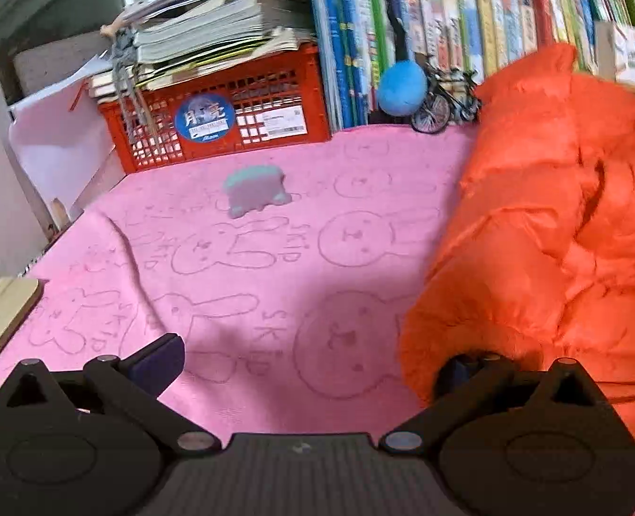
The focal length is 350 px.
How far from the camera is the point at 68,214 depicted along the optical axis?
1.379 ft

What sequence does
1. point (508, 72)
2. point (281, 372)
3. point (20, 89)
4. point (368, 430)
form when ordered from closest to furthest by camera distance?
point (368, 430)
point (281, 372)
point (508, 72)
point (20, 89)

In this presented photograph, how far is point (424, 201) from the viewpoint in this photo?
292mm

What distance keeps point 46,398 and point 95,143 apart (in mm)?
547

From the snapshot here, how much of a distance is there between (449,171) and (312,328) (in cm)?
22.9

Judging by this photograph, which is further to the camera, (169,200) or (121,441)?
(169,200)

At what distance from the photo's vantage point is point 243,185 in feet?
1.137

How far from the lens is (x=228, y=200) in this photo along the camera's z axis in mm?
358

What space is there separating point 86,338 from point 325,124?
0.384m

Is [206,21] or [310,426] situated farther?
[206,21]

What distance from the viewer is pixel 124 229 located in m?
0.355

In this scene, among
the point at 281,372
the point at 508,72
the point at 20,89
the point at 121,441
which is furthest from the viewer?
the point at 20,89

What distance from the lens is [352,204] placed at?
12.09 inches

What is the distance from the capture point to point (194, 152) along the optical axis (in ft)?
1.668

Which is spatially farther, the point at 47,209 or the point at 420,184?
the point at 47,209

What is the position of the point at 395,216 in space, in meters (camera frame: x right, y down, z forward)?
(0.063, -0.034, 0.281)

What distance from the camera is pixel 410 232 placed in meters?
0.260

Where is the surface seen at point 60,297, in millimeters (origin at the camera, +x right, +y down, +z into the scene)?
(-236, 38, 263)

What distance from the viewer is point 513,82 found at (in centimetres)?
24.3

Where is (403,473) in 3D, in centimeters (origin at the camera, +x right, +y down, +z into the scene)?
(1.5, 3.7, 5.1)

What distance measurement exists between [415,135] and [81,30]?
588mm

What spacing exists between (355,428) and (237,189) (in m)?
0.266

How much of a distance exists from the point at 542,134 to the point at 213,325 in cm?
24.7
